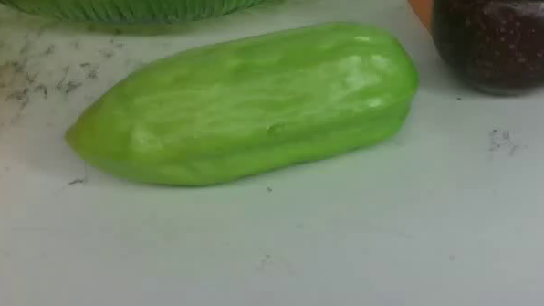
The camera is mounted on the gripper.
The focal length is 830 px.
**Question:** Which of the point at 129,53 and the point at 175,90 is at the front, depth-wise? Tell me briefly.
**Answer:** Looks like the point at 175,90.

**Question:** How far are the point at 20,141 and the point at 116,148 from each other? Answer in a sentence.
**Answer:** The distance is about 75 mm.

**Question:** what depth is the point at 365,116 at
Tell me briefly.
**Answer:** Estimated at 291 mm.

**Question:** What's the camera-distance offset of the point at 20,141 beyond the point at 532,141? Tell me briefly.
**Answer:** Something like 50 mm.

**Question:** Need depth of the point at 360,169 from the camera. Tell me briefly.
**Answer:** Maybe 308 mm.

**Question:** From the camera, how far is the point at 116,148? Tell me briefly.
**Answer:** Estimated at 295 mm.

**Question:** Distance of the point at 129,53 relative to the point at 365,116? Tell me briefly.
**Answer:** Approximately 141 mm.

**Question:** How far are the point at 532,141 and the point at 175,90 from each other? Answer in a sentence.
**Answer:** My estimate is 132 mm.

